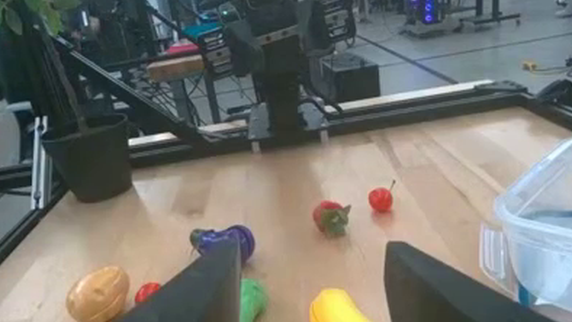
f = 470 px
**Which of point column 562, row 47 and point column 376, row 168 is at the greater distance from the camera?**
Ranking point column 562, row 47 and point column 376, row 168 by depth, the farther comes out as point column 562, row 47.

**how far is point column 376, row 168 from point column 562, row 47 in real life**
The distance of point column 562, row 47 from point column 376, row 168 is about 423 cm.

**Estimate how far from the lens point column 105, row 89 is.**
Looking through the camera, point column 105, row 89 is about 72 cm away.

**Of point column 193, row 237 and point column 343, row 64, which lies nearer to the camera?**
From the camera's viewpoint, the closer of point column 193, row 237 and point column 343, row 64 is point column 193, row 237.

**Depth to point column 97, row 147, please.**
From the lens, point column 97, row 147 is about 63 cm away.

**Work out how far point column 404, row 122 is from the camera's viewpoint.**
Point column 404, row 122 is at a depth of 76 cm.

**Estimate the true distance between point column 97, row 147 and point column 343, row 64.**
Between point column 97, row 147 and point column 343, row 64, the distance is 235 cm.

